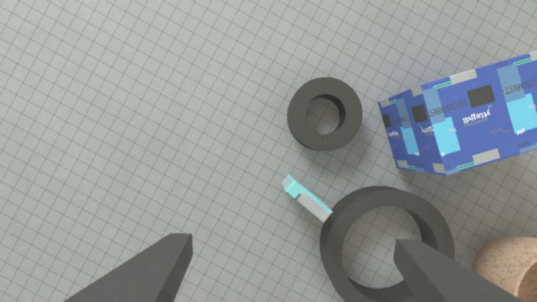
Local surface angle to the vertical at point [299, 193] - 90°
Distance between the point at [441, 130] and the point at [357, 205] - 8 cm
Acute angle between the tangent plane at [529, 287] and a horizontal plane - 0°
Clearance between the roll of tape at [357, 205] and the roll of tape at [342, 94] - 4 cm
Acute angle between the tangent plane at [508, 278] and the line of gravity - 3°
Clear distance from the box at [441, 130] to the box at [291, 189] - 7 cm
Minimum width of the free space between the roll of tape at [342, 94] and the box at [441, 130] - 2 cm
